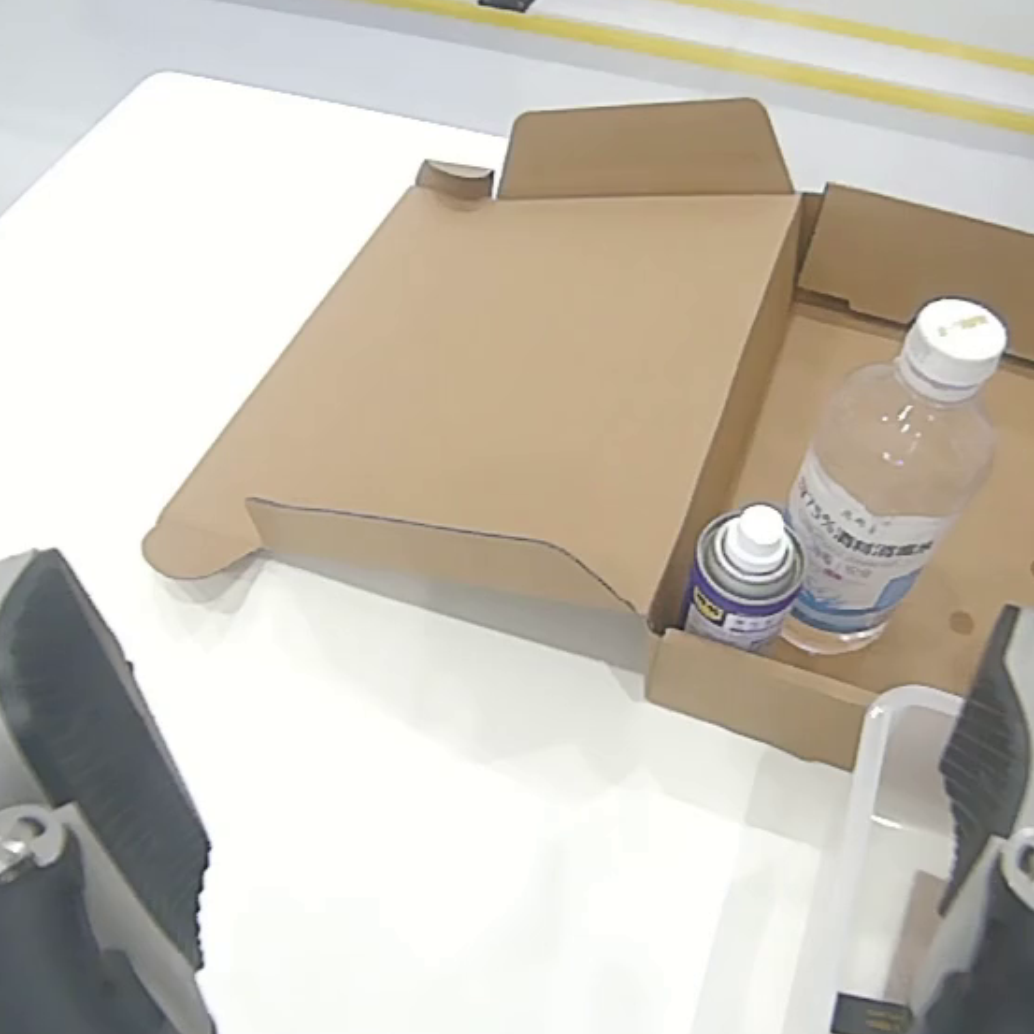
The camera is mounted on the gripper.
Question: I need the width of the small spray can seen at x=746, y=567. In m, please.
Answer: ~0.040m

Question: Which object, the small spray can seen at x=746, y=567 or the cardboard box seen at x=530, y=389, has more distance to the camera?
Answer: the cardboard box

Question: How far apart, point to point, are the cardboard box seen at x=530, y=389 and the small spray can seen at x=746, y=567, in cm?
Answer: ~17.9cm

